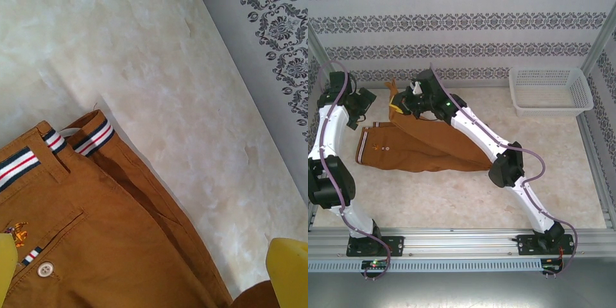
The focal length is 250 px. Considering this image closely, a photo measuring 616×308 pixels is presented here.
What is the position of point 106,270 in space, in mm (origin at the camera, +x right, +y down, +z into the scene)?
(-52, 125, 269)

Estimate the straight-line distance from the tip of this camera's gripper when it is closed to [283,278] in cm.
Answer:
4.9

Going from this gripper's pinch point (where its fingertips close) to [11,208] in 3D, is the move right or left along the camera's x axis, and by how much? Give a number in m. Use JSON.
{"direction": "left", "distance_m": 0.115}

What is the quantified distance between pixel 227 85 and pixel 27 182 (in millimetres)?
307

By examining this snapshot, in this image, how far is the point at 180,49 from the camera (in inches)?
13.40

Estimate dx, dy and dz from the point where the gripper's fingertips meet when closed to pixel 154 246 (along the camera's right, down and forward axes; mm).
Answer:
(5, 73, 201)

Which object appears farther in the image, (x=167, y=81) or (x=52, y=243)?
(x=167, y=81)

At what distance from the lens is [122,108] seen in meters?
0.302

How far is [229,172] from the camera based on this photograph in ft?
1.288

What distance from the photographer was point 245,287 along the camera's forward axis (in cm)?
41.9

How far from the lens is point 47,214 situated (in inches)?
8.81

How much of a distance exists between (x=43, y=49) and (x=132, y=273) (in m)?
0.263

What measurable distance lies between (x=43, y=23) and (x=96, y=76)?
0.247ft

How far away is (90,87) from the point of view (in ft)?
0.925

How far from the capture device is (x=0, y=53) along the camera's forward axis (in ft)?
0.777

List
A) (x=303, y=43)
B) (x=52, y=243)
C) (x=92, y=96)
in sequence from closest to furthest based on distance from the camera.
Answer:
(x=52, y=243)
(x=92, y=96)
(x=303, y=43)

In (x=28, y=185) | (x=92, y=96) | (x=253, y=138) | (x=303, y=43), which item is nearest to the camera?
(x=28, y=185)

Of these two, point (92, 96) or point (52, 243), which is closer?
point (52, 243)

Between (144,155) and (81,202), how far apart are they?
110mm

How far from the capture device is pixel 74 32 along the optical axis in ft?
0.889

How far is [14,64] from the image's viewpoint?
0.243 m

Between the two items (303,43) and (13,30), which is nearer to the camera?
(13,30)

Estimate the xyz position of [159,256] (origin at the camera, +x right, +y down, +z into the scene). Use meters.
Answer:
(0.006, 0.122, 0.299)

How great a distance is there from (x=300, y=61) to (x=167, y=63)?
17.8 cm

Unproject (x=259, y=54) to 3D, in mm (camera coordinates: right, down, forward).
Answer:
(154, -146, 377)

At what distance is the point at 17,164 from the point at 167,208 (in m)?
0.189

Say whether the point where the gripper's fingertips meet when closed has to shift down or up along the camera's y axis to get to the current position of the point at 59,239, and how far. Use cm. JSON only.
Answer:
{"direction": "down", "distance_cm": 4.8}
